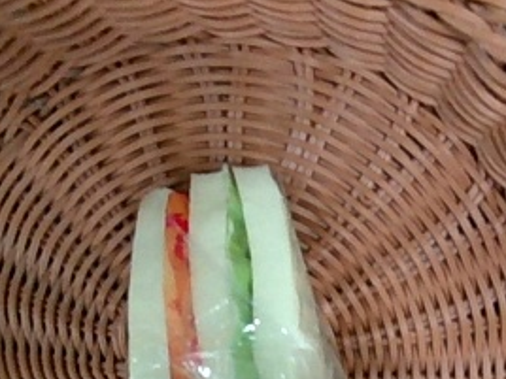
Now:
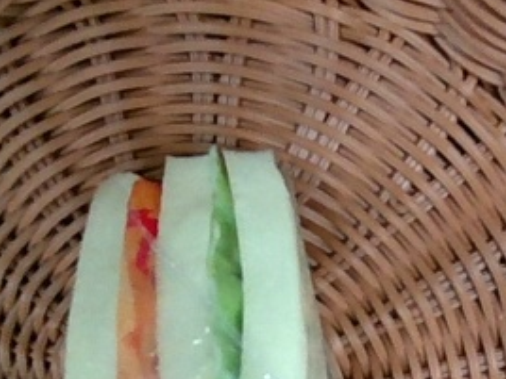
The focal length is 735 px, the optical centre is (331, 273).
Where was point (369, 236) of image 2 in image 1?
[345, 224]
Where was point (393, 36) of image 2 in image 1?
[354, 74]
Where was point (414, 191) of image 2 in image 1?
[377, 188]
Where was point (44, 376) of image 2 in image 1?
[106, 347]
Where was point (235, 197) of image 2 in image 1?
[243, 200]
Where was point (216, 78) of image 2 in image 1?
[224, 113]
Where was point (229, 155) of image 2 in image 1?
[237, 171]
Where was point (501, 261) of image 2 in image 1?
[447, 237]
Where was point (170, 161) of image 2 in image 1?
[194, 177]
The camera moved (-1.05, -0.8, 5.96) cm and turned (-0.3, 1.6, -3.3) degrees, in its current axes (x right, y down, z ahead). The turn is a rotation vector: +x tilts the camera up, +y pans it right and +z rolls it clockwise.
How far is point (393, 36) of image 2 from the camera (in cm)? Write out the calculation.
Match in image 1: (354, 74)
Lens distortion: small
Without the rotation = (354, 74) rotated by (0.3, -1.6, 3.3) degrees = (345, 71)
Parallax in x = 345 − 393 = -48 px
Pixels from centre = 345 − 331 = 14 px
Depth = (focal length × move right − pixels from centre × move ahead) / parallax = (735 × (-1.05) − 14 × 5.96) / (-48) = (-771.75 − 83.44) / (-48) = -855.19 / (-48) = 17.8 cm
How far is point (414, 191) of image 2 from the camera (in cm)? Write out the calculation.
Match in image 1: (377, 188)
Lens distortion: small
Without the rotation = (377, 188) rotated by (0.3, -1.6, 3.3) degrees = (361, 186)
Parallax in x = 361 − 414 = -53 px
Pixels from centre = 361 − 331 = 30 px
Depth = (focal length × move right − pixels from centre × move ahead) / parallax = (735 × (-1.05) − 30 × 5.96) / (-53) = (-771.75 − 178.8) / (-53) = -950.55 / (-53) = 17.9 cm
